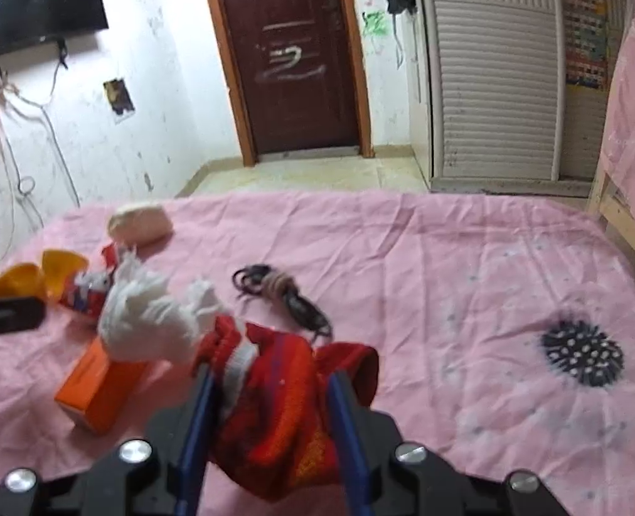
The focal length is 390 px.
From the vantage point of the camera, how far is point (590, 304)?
196 mm

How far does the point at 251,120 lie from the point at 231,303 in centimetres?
256.0

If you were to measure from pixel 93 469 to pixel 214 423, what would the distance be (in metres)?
0.042

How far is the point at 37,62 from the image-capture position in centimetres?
104.6

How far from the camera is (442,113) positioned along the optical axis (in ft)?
5.903

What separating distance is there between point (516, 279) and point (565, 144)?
2.147 m

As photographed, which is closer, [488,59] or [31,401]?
[31,401]

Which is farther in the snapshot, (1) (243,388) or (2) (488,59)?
(2) (488,59)

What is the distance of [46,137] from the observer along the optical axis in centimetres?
115.3

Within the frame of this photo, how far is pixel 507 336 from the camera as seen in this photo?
0.187m

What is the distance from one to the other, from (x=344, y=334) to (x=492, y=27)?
1.948 m

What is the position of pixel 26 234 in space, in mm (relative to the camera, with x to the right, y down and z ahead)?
(-999, -105, 1060)

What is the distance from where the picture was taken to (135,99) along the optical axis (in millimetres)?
1778

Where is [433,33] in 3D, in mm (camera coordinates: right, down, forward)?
(580, -1072, 1565)

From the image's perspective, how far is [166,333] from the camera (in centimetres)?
17.3

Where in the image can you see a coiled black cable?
[284, 295]

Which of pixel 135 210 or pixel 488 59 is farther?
pixel 488 59

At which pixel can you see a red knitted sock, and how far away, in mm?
[284, 414], 104 mm

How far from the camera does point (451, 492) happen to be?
6.4cm
